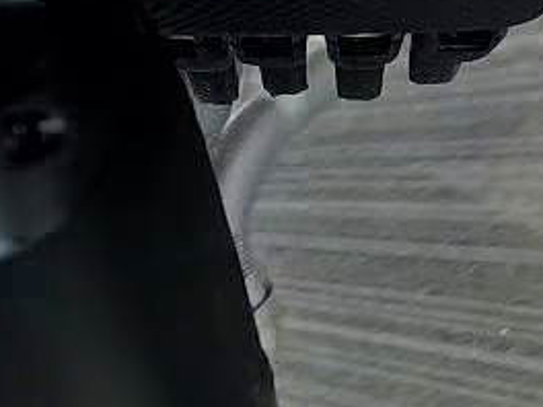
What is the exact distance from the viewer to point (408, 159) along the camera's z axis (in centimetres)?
62.3

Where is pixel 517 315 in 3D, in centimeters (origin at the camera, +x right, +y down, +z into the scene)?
(23.3, 10.6, 57.4)

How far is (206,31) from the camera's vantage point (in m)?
0.073

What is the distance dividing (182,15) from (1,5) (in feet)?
0.084

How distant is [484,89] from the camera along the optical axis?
1.850 feet

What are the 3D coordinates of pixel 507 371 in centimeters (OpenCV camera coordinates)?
(22.8, 16.3, 58.8)

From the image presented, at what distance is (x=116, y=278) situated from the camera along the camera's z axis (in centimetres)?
4.4

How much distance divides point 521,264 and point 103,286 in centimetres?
57.8

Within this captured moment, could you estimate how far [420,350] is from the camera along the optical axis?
64.6cm

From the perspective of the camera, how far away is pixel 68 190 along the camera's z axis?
41mm

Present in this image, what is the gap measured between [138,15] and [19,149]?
0.020m

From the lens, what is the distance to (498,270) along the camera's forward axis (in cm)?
58.1

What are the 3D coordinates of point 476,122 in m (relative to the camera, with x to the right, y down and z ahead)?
(0.192, -0.077, 0.573)

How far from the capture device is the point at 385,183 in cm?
64.4

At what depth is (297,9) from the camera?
0.217 ft
